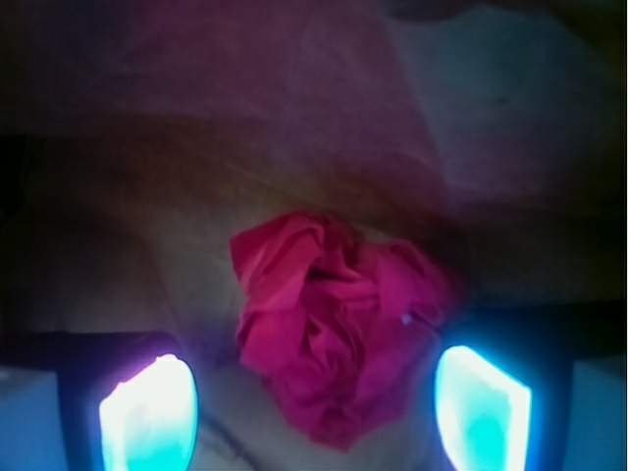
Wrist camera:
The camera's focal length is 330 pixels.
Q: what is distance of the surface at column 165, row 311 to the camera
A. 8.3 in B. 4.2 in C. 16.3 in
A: B. 4.2 in
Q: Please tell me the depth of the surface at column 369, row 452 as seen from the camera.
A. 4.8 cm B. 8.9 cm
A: B. 8.9 cm
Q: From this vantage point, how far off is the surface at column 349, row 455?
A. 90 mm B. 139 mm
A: A. 90 mm
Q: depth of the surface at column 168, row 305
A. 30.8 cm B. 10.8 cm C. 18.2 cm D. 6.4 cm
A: B. 10.8 cm
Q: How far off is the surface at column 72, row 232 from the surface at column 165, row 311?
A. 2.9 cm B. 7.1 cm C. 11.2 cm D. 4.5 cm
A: D. 4.5 cm
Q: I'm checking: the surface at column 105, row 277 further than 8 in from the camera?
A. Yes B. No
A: B. No
